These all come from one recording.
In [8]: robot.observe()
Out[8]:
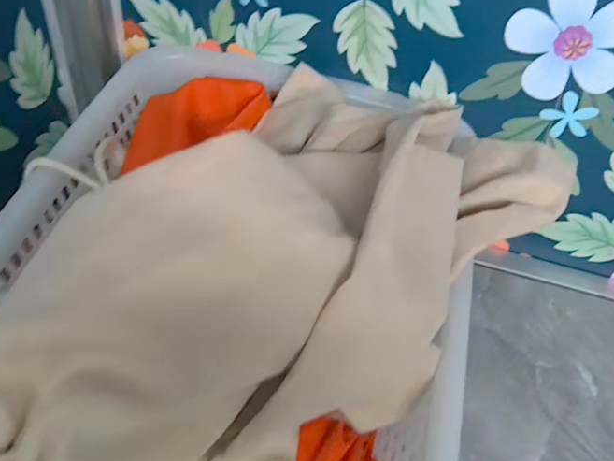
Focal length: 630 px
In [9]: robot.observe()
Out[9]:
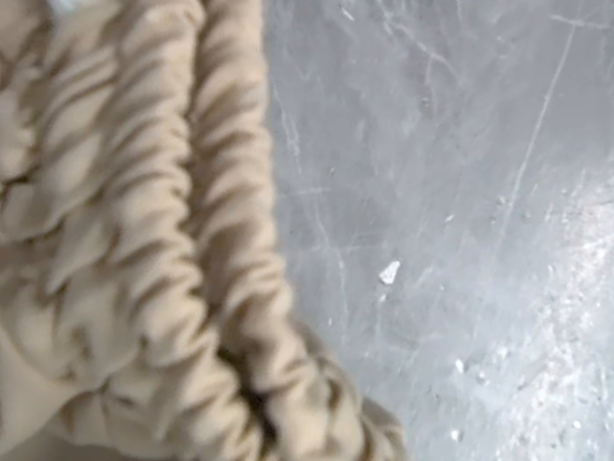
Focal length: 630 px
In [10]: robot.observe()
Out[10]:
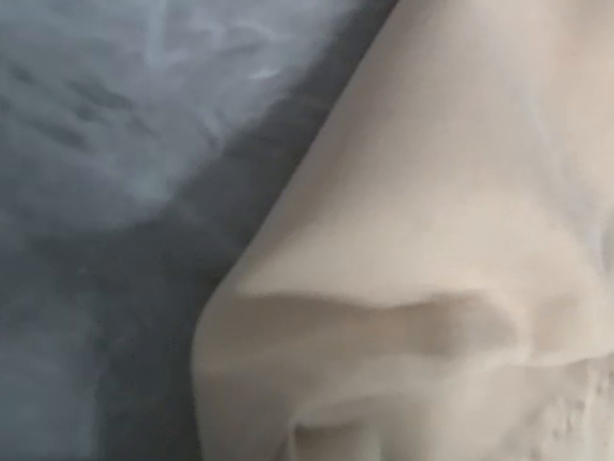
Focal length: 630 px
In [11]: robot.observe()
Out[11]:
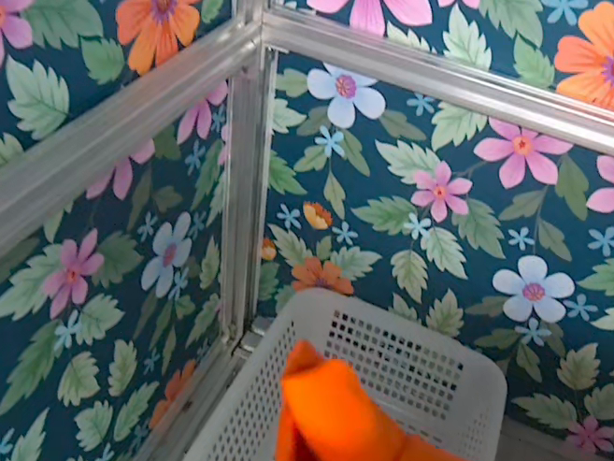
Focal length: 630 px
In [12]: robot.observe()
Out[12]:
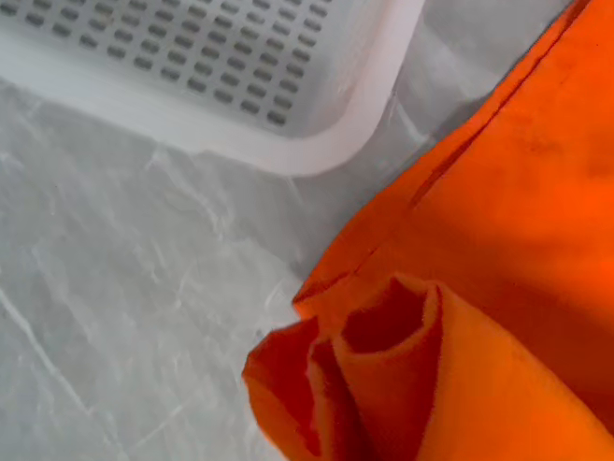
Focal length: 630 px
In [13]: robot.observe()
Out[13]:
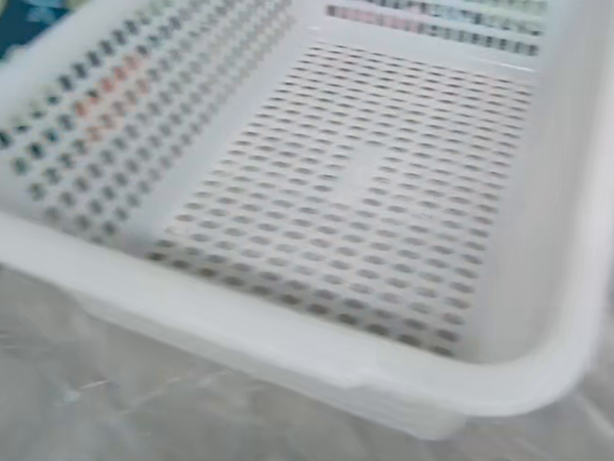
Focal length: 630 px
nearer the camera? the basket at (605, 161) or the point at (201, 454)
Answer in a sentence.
The basket at (605, 161) is in front.

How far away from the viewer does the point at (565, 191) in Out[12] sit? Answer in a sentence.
I'd estimate 348 mm.

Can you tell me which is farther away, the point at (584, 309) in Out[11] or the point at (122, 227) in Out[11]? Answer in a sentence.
The point at (584, 309) in Out[11] is the farther one.

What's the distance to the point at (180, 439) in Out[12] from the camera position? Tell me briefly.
About 332 mm.

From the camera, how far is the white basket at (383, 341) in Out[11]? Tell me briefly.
Roughly 761 mm.

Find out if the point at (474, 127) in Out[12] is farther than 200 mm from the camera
Yes.

